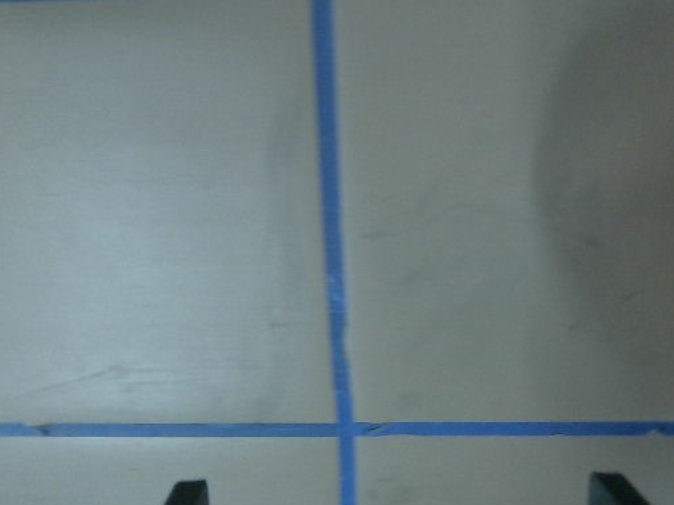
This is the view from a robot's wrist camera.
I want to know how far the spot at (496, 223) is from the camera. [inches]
Its depth is about 12.1 in.
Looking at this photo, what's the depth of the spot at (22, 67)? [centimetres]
29.3 cm.
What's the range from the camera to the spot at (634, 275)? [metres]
Around 0.314 m.
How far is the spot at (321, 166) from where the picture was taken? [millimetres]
Depth: 302 mm.
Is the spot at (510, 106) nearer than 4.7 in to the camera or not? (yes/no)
no
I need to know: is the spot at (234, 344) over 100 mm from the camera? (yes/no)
yes
